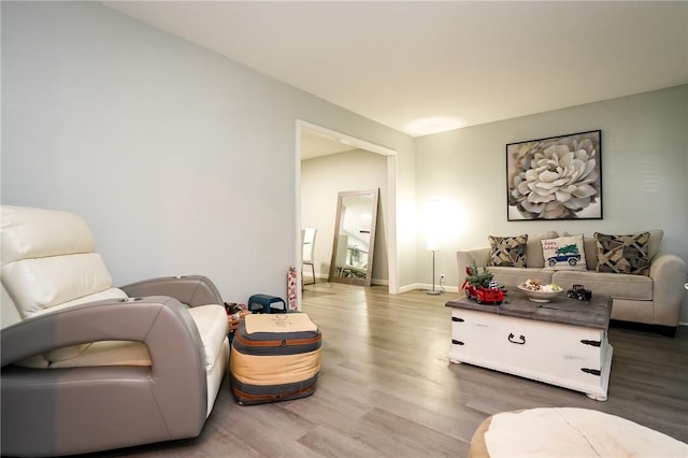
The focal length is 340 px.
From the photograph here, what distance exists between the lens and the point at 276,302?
3.06 m

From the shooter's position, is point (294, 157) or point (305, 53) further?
point (294, 157)

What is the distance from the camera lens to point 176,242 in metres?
2.59

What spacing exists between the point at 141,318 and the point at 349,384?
4.18ft

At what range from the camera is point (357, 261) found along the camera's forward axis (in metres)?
6.00

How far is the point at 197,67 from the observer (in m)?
2.76

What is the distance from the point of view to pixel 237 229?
3.00m

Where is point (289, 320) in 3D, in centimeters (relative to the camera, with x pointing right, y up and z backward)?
(-34, -57, -207)

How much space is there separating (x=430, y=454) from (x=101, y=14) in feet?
10.6

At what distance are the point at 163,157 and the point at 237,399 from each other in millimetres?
1797

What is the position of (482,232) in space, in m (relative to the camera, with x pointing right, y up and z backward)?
(2.02, -0.06, -4.90)

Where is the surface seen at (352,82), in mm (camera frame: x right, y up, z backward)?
(84, 1520, -3475)

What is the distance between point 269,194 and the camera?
3.29 metres

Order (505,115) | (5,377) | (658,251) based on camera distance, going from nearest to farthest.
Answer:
(5,377) < (658,251) < (505,115)

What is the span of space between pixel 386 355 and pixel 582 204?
3261 millimetres

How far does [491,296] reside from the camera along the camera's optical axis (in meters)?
2.30

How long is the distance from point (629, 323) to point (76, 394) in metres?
4.38

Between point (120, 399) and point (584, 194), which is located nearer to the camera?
point (120, 399)

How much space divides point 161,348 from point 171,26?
2383 millimetres

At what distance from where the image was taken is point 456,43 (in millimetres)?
2744

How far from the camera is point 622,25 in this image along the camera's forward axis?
8.27 ft

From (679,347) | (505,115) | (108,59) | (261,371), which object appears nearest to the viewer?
(261,371)

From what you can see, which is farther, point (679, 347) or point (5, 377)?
point (679, 347)
